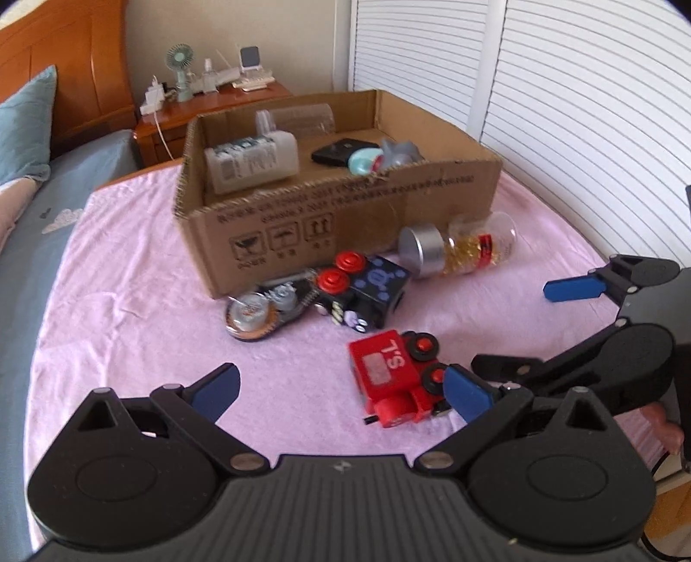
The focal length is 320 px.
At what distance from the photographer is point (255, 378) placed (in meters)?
0.188

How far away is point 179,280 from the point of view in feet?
0.780

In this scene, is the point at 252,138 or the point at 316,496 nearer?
the point at 316,496

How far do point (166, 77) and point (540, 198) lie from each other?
3.999 feet

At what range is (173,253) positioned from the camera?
259mm

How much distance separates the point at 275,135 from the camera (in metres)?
0.279

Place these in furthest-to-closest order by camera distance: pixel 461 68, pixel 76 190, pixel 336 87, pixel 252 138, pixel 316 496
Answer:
1. pixel 336 87
2. pixel 461 68
3. pixel 76 190
4. pixel 252 138
5. pixel 316 496

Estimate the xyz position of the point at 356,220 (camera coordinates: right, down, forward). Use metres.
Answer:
(0.011, -0.048, 0.219)

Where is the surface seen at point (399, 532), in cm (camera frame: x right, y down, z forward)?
(1.0, 4.0, 4.2)

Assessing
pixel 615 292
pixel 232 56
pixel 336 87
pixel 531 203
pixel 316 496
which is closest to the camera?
pixel 316 496

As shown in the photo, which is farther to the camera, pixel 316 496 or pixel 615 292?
pixel 615 292

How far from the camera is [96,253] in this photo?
261mm

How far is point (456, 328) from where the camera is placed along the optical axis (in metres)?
0.214

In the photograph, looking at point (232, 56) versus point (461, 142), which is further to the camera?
point (232, 56)

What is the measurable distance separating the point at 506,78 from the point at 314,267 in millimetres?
580

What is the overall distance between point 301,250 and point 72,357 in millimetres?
205

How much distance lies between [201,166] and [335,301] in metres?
0.215

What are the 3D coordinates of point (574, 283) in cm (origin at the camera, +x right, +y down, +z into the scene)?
(18.0, -0.6, 20.1)

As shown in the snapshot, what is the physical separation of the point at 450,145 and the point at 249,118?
0.790 feet

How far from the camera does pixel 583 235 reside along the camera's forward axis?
44.4cm

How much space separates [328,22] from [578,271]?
50.35 inches

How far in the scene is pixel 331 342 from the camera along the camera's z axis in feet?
0.675

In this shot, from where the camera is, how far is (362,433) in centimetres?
16.6
